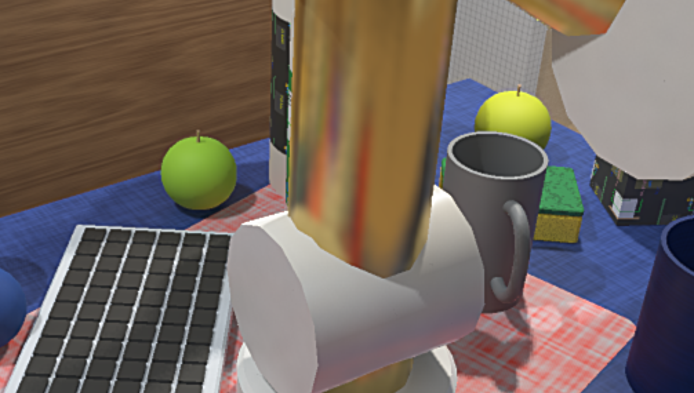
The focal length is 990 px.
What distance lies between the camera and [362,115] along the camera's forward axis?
1.568 feet

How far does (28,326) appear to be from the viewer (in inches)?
26.48

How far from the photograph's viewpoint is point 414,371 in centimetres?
60.3

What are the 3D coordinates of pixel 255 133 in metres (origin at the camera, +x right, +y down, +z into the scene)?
(-0.111, -0.077, 1.204)

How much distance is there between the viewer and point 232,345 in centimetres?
66.8

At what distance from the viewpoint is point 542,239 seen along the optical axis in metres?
0.802

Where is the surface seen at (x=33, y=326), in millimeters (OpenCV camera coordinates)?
(-208, 86, 652)

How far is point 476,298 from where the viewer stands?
22.22 inches

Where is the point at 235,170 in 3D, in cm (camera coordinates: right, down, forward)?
(-9.1, -2.1, 80.4)

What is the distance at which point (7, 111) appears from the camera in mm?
984

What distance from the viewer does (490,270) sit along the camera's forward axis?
2.286 feet

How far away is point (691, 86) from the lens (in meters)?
0.381
